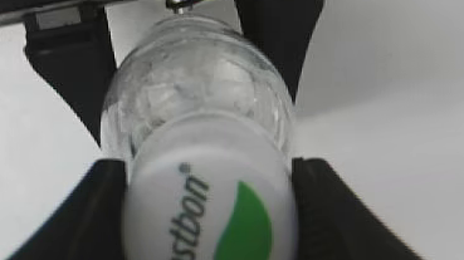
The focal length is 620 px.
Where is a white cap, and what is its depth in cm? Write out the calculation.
Pixel: (209, 221)
Endpoints: (123, 214), (296, 214)
Size in the image = 296 − 123 = 173 px
True size ≈ 2.8 cm
Distance from the camera = focal length × true size / size in the image = 620 × 2.8 / 173 = 10.0 cm
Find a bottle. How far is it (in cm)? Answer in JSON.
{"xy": [229, 189], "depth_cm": 9.8}
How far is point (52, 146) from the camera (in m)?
0.28
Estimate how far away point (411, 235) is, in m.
0.29
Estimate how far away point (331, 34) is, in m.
0.28
